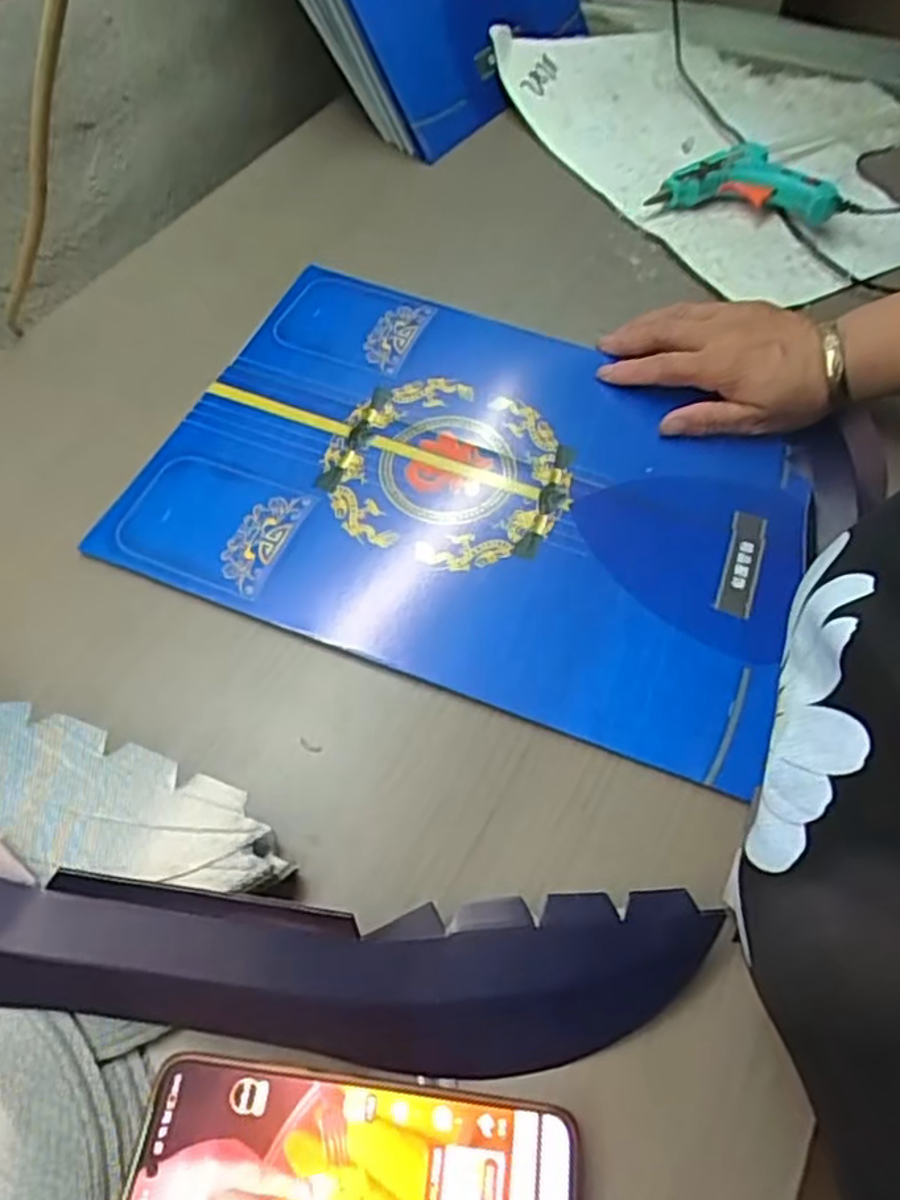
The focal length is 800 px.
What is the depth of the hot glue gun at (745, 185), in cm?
63.1
